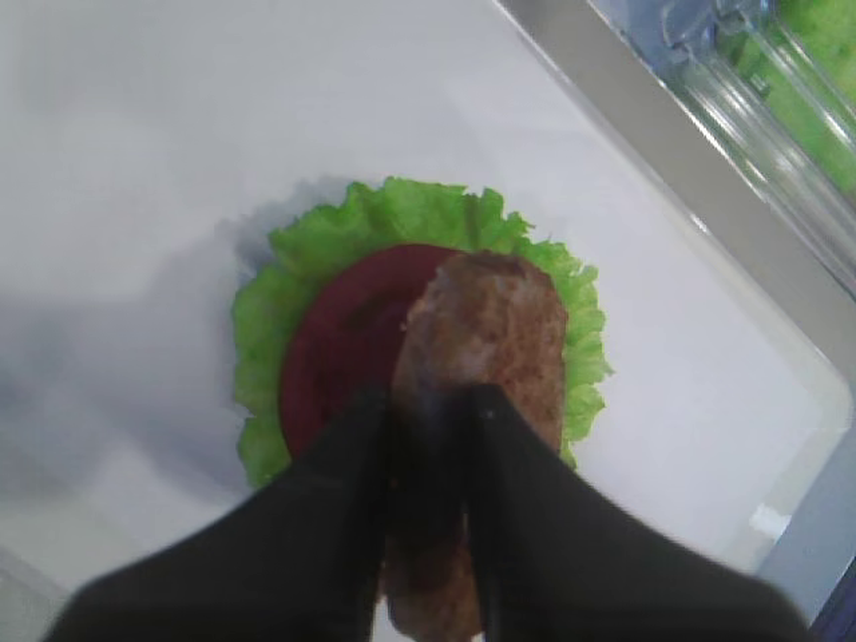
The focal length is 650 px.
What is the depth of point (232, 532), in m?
0.07
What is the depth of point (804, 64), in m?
0.19
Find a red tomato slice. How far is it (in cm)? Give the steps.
Position in the image: (345, 344)
Opposite edges: (292, 455), (400, 245)
Span in the image = √((400 − 292)² + (455 − 245)²) = 236 px
True span ≈ 6.4 cm
Depth = focal length × true span / span in the image = 650 × 6.4 / 236 = 17.6 cm
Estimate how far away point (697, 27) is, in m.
0.20
